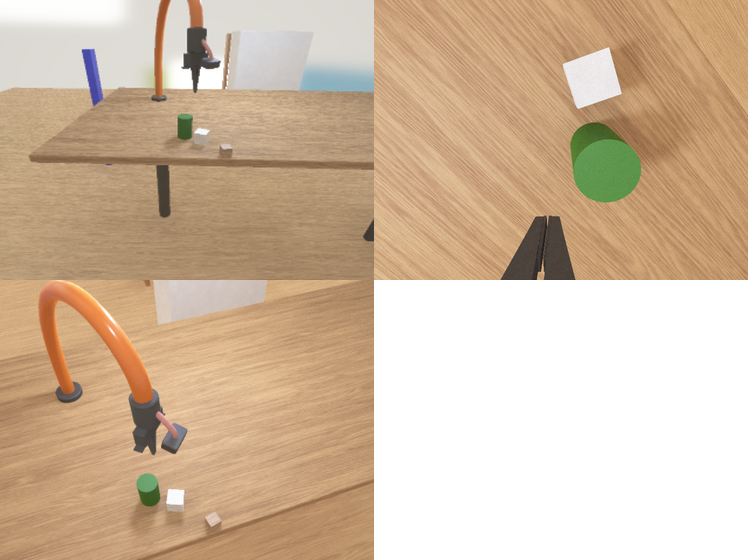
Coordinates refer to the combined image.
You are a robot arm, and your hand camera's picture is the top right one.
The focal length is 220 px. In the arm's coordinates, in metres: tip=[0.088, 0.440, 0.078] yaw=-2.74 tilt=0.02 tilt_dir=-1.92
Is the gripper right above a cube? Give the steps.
Cube: at (592, 78)
Where the gripper would land: (557, 139)
Offset right in the picture ≈ 0.035 m
Offset up in the picture ≈ 0.068 m
Picture right, in the arm's axes = (cos(yaw), sin(yaw)) = (cos(-2.74), sin(-2.74)) = (-0.920, -0.391)
Picture up, in the arm's axes = (-sin(yaw), cos(yaw)) = (0.391, -0.920)
Move = offset right · picture right + offset up · picture up = 0.035 · (-0.920, -0.391) + 0.068 · (0.391, -0.920) = (-0.006, -0.076) m
New position = tip + move = (0.088, 0.440) + (-0.006, -0.076) = (0.082, 0.364) m
Length of the move = √((-0.006)² + (-0.076)²) = 0.076 m
Lined up (within 0.02 m)? 0.076 ≥ 0.02, so no
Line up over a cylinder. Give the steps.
Cylinder: at (603, 163)
Where the gripper would land: (557, 139)
Offset right in the picture ≈ 0.040 m
Offset up in the picture ≈ -0.001 m
Picture right, in the arm's axes = (cos(yaw), sin(yaw)) = (cos(-2.74), sin(-2.74)) = (-0.920, -0.391)
Picture up, in the arm's axes = (-sin(yaw), cos(yaw)) = (0.391, -0.920)
Move = offset right · picture right + offset up · picture up = 0.040 · (-0.920, -0.391) + (-0.001) · (0.391, -0.920) = (-0.037, -0.015) m
New position = tip + move = (0.088, 0.440) + (-0.037, -0.015) = (0.051, 0.425) m
Length of the move = √((-0.037)² + (-0.015)²) = 0.040 m
Lined up before the move (within 0.02 m)? 0.040 ≥ 0.02, so no
